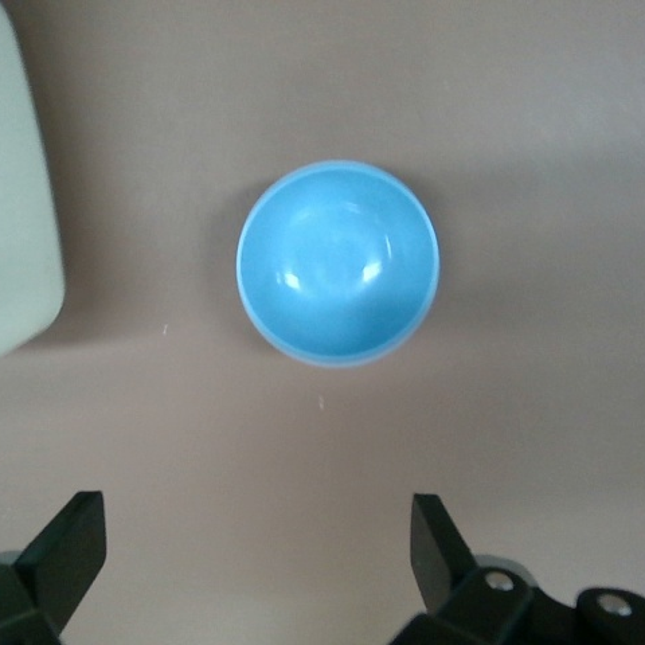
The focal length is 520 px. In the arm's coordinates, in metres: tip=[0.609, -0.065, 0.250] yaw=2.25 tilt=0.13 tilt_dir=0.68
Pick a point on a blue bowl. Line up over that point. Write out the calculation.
Blue bowl: pixel (337, 247)
Spot straight below the gripper: (277, 336)
Offset right in the picture ≈ 0.045 m
Offset up in the picture ≈ 0.070 m
Picture right, in the arm's axes = (cos(yaw), sin(yaw)) = (cos(2.25), sin(2.25)) = (-0.628, 0.778)
Picture up, in the arm's axes = (-sin(yaw), cos(yaw)) = (-0.778, -0.628)
Move = offset right × picture right + offset up × picture up = 0.045 × (-0.628, 0.778) + 0.070 × (-0.778, -0.628) = (-0.083, -0.009) m
New position = tip + move = (0.609, -0.065) + (-0.083, -0.009) = (0.526, -0.074) m
Distance to move = √((-0.083)² + (-0.009)²) = 0.083 m
Lined up to begin with (within 0.02 m)? 0.083 ≥ 0.02, so no
